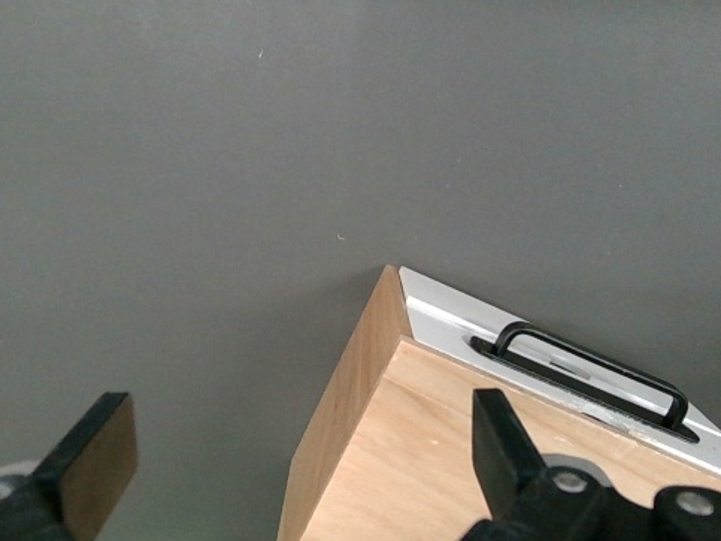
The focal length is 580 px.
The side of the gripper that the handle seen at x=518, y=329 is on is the right.
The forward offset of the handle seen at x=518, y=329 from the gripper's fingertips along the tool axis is 289 millimeters.
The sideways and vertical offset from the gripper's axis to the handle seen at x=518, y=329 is 150 millimeters right and 58 millimeters down.
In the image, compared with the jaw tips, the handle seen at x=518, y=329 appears higher.
